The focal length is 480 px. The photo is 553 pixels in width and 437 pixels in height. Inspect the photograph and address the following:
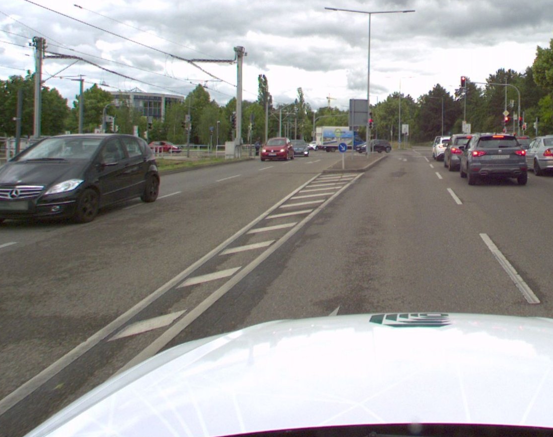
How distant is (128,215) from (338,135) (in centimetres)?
5409

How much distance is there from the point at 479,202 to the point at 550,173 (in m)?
8.30

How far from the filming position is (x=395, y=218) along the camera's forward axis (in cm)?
871

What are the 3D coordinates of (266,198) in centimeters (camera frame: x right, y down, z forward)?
(-17, -51, 1233)

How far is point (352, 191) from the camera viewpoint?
42.7 ft

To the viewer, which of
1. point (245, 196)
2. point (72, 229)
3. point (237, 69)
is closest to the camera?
point (72, 229)

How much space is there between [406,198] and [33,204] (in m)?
7.26

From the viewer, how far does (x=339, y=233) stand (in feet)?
25.3

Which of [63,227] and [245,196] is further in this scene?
[245,196]

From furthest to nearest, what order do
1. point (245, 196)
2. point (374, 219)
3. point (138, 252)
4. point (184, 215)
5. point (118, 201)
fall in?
point (245, 196) > point (118, 201) > point (184, 215) > point (374, 219) > point (138, 252)

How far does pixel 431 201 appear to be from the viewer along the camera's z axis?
1041 centimetres

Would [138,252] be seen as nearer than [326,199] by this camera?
Yes

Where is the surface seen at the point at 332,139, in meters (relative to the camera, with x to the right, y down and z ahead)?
(7.20, -9.99, 62.39)

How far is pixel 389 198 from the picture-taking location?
37.5 feet

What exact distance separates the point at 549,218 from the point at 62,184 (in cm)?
871

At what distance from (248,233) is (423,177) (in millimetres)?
10215

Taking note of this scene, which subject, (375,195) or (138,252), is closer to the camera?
(138,252)

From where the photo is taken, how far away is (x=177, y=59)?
34409 mm

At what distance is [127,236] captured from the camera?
8.46 meters

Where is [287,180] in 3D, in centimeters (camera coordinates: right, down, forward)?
(43, -126, 1684)

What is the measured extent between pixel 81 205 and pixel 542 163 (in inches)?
527

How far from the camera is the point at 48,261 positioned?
705 centimetres

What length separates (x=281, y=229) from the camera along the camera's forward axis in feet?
27.3
